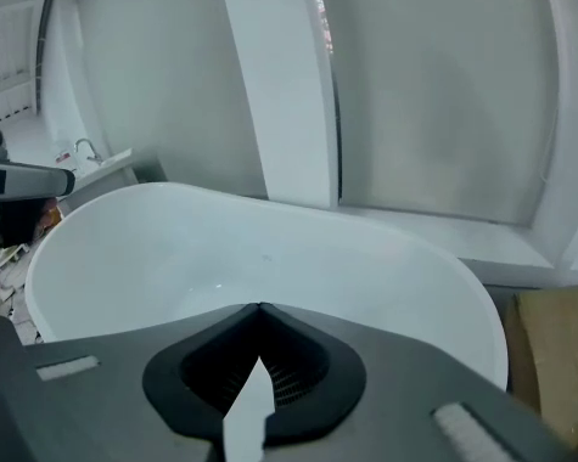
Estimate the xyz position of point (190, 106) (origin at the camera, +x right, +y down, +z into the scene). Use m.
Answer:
(-0.436, -0.563, 0.640)

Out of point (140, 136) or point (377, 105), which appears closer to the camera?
point (377, 105)

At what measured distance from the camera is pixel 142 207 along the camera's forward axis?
2.295 ft

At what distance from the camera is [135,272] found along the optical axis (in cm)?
68.3

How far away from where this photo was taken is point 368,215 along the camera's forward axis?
667mm

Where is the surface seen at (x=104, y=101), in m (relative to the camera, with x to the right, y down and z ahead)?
(-1.343, -0.935, 0.738)

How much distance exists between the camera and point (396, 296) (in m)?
0.491

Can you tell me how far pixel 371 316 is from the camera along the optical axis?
0.563 m

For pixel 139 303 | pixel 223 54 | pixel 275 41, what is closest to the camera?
pixel 275 41

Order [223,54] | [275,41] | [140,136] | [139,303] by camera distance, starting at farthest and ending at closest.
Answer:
[140,136] > [139,303] > [223,54] > [275,41]

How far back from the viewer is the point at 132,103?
704 millimetres

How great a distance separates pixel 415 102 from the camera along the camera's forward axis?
42.6 cm

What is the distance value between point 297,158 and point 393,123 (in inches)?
13.14

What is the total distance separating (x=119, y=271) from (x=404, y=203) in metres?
1.235

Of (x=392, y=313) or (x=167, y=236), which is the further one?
(x=167, y=236)

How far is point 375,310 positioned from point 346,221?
302 mm

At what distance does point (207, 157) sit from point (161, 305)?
759 millimetres

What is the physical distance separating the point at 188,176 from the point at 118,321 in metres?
0.835

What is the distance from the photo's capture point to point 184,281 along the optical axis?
2.617ft

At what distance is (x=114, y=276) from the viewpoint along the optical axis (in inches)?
24.27

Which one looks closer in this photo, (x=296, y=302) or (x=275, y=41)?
(x=275, y=41)

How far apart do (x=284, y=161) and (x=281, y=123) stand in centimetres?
10.9

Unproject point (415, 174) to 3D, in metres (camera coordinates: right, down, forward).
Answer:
(0.439, -0.181, 0.560)
